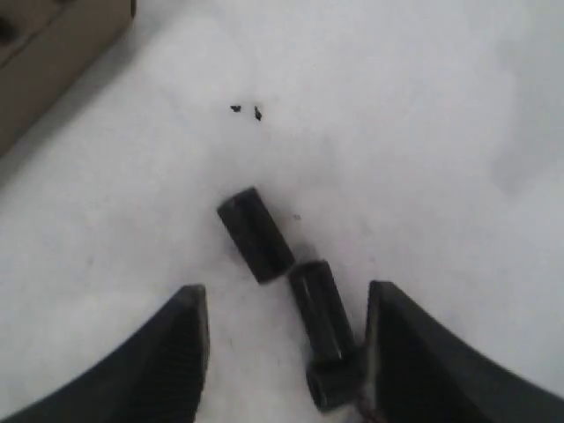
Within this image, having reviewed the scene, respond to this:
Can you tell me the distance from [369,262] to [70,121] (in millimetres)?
137

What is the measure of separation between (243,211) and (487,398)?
113 mm

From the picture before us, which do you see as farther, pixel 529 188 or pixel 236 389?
pixel 529 188

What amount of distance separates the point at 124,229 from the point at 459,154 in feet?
0.531

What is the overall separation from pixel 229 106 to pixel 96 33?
0.056 metres

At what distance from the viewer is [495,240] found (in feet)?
0.733

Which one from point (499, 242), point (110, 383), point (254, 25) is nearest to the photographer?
point (110, 383)

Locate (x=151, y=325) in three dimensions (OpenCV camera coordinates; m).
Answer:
(-0.028, 0.028, 0.092)

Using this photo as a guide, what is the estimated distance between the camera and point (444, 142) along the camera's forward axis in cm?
21.8

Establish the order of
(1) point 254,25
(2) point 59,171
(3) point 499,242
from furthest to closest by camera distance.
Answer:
1. (3) point 499,242
2. (1) point 254,25
3. (2) point 59,171

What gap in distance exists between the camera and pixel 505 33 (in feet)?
0.772

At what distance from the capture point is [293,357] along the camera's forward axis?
18.3 centimetres

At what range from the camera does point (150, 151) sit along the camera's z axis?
0.558 feet

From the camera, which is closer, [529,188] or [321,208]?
[321,208]

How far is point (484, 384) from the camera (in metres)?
0.069

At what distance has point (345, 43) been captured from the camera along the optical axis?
20.3 cm

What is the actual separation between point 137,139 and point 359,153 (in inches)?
3.85

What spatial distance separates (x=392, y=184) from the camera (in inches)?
8.11

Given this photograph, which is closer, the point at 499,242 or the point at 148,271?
the point at 148,271

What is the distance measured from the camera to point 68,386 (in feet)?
0.234

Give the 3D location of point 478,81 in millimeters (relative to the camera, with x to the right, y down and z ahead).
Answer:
(102, -58, 227)

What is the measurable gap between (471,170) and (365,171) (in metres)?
0.061

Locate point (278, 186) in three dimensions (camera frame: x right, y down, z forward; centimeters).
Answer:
(-0.2, -0.3, 18.7)
